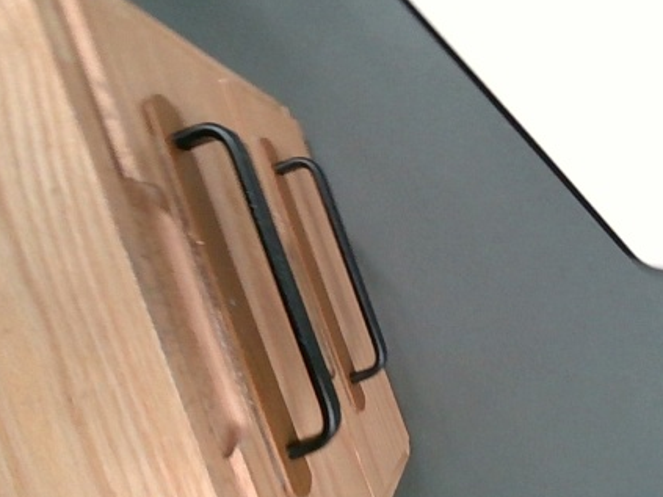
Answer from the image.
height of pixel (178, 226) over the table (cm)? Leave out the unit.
29.7
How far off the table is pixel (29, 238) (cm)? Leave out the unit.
33.7
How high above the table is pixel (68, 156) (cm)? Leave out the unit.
33.7
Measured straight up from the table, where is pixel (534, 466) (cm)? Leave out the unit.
0.0
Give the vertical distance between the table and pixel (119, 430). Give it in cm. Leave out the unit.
33.8
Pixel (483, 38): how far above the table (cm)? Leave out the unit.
0.0
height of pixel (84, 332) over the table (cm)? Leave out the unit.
33.8
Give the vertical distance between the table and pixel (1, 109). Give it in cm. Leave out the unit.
33.6
